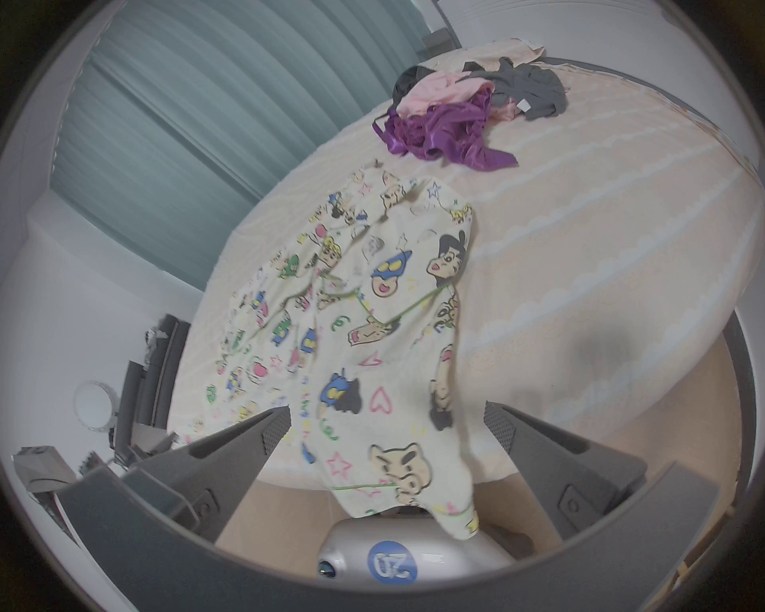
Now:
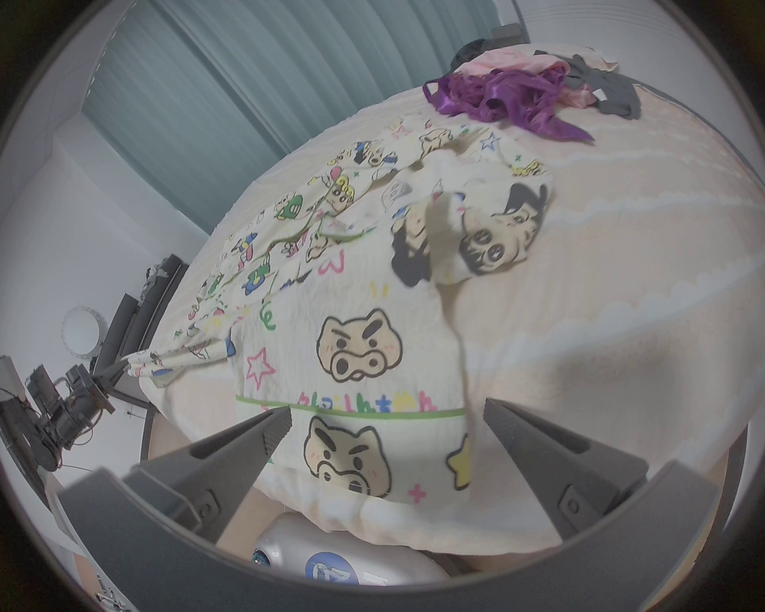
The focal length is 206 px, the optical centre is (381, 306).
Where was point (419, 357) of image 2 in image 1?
[408, 362]
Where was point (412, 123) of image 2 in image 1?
[372, 178]
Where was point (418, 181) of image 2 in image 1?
[386, 234]
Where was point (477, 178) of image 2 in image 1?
[428, 227]
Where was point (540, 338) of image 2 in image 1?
[475, 337]
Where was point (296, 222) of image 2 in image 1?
[299, 279]
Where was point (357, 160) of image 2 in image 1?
[334, 215]
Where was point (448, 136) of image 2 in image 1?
[402, 192]
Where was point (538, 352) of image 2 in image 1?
[475, 345]
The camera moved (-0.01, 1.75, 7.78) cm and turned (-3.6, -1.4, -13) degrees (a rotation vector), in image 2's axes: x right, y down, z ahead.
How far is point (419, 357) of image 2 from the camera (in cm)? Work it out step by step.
Same point in image 1: (408, 362)
Lens distortion: small
Without the rotation = (408, 362) rotated by (3.6, 1.4, 13) degrees = (401, 354)
Shift in x = 401 - 419 = -18 px
Pixels from centre = 401 - 381 = 20 px
Depth = (focal length · move right - pixels from centre · move ahead) / shift = (206 · (-0.01) - 20 · 7.78) / (-18) = (-2.06 - 155.6) / (-18) = -157.66 / (-18) = 8.8 cm
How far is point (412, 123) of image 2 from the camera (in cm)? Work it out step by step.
Same point in image 1: (372, 178)
Lens distortion: too large to triangulate
Depth by eye ≈ 22.8 cm
